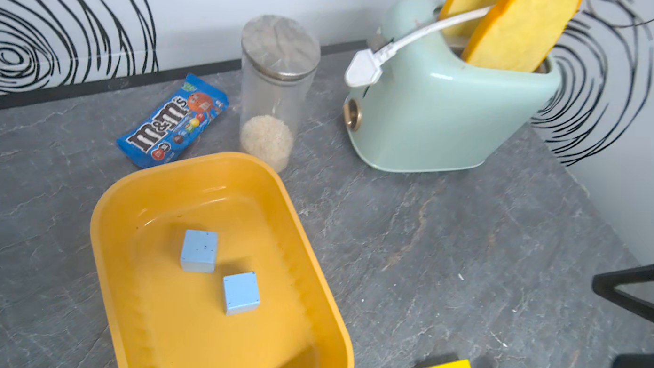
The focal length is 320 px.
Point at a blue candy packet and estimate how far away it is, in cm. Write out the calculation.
Pixel: (173, 126)
Edges: (132, 161), (213, 87)
Apparent size = √((213 - 132)² + (161 - 87)²) = 110 px
Actual size ≈ 13.2 cm
Distance from the camera = focal length · actual size / apparent size = 320 · 13.2 / 110 = 38.4 cm
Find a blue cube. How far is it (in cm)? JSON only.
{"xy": [239, 284], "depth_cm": 29.6}
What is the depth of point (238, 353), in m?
0.30
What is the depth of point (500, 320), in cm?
40.3
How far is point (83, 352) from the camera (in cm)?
27.0
